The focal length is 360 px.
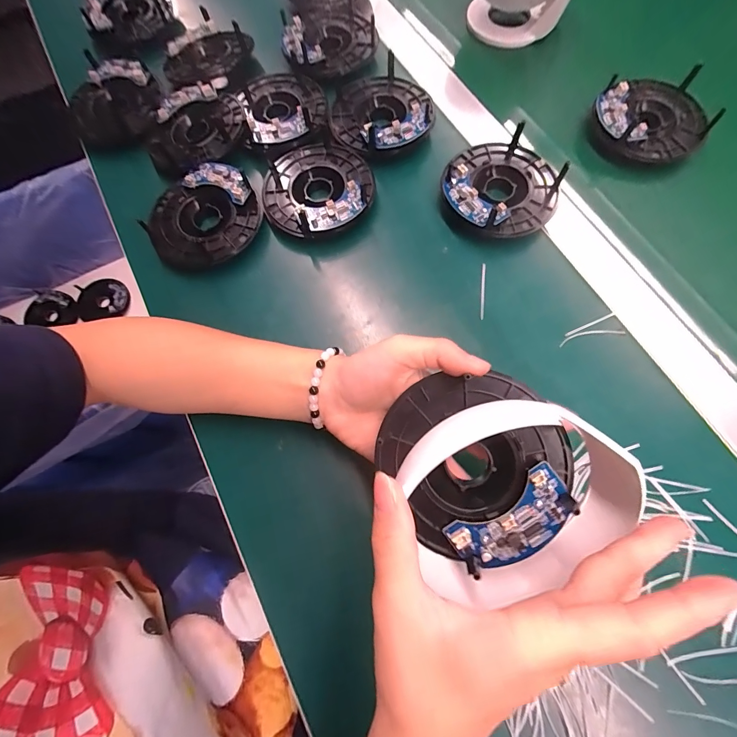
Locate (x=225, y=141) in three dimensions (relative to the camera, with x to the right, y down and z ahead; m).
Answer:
(-0.137, -0.218, 0.347)

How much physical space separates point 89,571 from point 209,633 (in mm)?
116

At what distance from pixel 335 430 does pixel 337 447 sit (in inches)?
2.41

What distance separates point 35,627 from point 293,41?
20.77 inches

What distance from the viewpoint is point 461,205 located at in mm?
310

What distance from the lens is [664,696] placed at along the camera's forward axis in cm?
22.2

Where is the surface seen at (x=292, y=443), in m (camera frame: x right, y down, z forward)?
(-0.060, 0.059, 0.284)

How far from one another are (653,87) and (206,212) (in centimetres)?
45.3

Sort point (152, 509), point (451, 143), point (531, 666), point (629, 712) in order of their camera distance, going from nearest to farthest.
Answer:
1. point (531, 666)
2. point (629, 712)
3. point (152, 509)
4. point (451, 143)

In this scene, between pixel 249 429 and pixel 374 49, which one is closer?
pixel 249 429

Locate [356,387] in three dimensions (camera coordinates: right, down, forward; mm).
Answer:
(-7, 11, 209)

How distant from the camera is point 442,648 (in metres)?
0.132

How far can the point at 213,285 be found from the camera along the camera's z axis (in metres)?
0.340

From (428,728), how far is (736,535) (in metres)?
0.257

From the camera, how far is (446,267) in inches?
12.45

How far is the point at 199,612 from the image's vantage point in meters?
0.294

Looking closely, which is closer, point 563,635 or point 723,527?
point 563,635

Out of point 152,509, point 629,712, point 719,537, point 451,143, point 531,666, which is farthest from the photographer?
point 451,143

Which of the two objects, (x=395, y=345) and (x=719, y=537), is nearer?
(x=395, y=345)

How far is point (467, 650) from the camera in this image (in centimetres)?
13.0

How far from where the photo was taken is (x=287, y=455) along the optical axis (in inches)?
11.23

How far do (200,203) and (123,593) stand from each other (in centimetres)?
31.5

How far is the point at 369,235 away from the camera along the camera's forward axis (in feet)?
1.077
